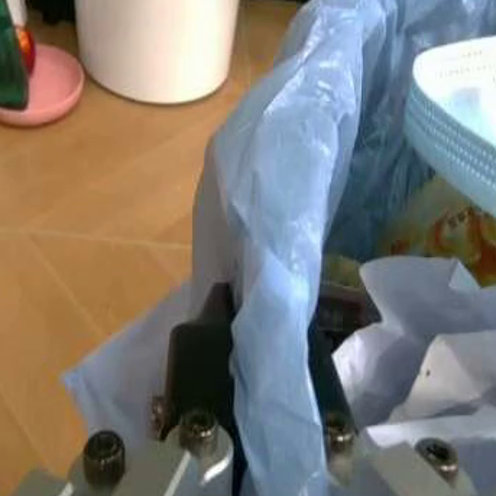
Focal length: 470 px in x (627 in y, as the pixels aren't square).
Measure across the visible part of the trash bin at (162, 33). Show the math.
Physical size ≈ 31.2 cm
Edge pixels: (78, 33), (233, 33)
Apparent size = 233 − 78 = 155 px
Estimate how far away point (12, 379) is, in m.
0.593
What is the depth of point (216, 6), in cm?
87.9
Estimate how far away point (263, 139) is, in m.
0.105
